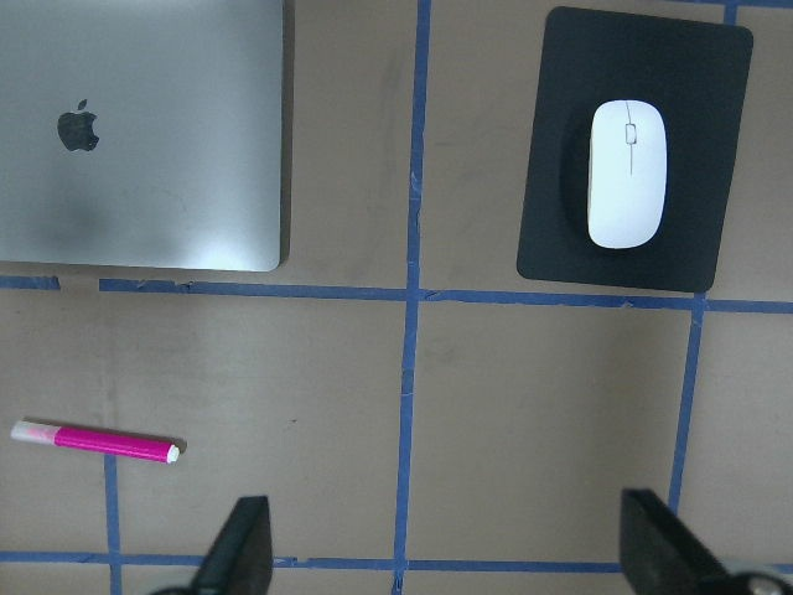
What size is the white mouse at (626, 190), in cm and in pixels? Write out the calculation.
Real size ≈ 11.2 cm
Opposite edges: (624, 247), (631, 100)
Size in the image = √((631 − 624)² + (247 − 100)²) = 147 px
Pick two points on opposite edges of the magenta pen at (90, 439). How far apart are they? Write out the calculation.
Real size ≈ 13.7 cm
Opposite edges: (13, 428), (178, 453)
Size in the image = √((178 − 13)² + (453 − 428)²) = 167 px
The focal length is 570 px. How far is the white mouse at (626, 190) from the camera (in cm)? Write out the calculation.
Depth = focal length × real size ÷ size in the image = 570 × 11.2 ÷ 147 = 43.4 cm
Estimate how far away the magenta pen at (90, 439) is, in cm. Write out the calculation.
Depth = focal length × real size ÷ size in the image = 570 × 13.7 ÷ 167 = 46.8 cm
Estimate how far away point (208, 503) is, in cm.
49.0
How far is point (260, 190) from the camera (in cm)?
44.5
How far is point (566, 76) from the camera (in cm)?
44.3
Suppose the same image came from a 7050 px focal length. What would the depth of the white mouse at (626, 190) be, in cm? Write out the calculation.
Depth = focal length × real size ÷ size in the image = 7050 × 11.2 ÷ 147 = 537.1 cm
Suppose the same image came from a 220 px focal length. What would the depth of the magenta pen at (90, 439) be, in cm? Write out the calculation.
Depth = focal length × real size ÷ size in the image = 220 × 13.7 ÷ 167 = 18.0 cm
